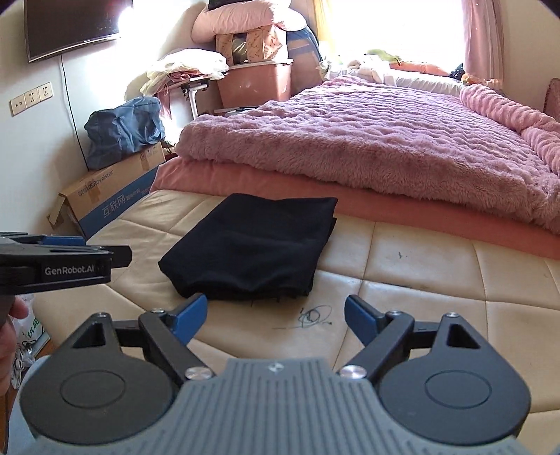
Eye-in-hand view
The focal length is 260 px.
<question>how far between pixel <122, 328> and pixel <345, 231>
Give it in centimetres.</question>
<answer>About 41.8 centimeters</answer>
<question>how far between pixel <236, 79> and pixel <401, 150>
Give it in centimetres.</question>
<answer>About 172.8 centimeters</answer>
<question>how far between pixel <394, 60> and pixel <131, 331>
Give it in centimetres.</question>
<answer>About 265.3 centimeters</answer>
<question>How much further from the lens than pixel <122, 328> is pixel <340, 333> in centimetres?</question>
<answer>About 21.7 centimeters</answer>
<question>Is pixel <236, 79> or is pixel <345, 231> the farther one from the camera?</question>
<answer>Pixel <236, 79></answer>
